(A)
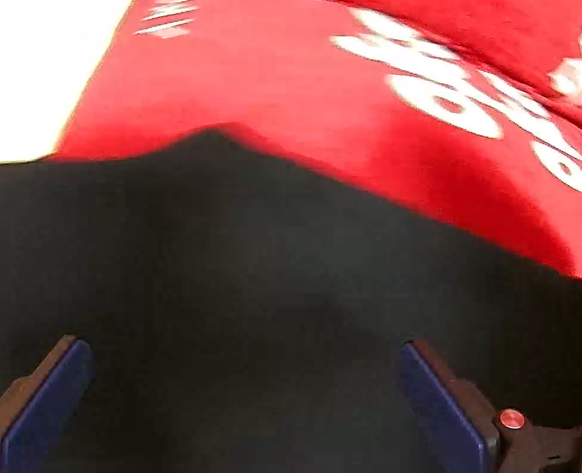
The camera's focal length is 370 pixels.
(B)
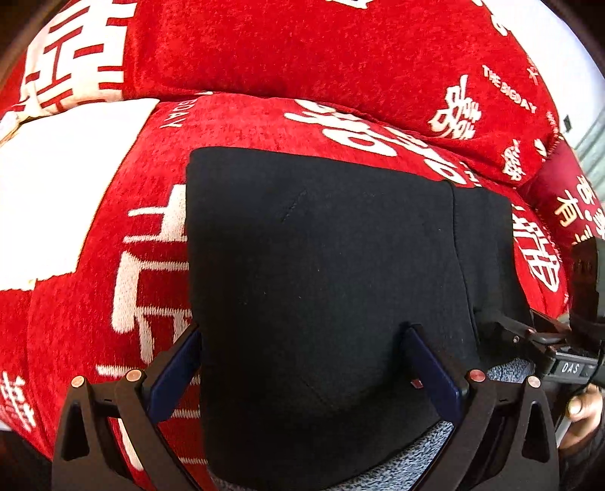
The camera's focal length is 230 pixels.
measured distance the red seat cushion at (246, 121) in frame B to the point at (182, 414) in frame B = 32.1 centimetres
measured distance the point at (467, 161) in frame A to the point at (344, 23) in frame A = 18.5 centimetres
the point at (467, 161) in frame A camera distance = 29.1 centimetres
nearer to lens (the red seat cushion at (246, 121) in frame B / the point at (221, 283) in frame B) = the point at (221, 283) in frame B
